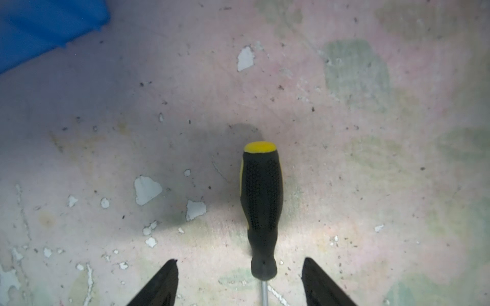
In the end effector's own frame, reaching the screwdriver at (261, 176) takes a move of 0.010 metres to the right, 0.037 metres up and 0.016 metres forward.
In the end effector's own frame, reaching the blue bin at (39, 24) takes a move of 0.087 metres to the left, 0.103 metres up and 0.028 metres forward.
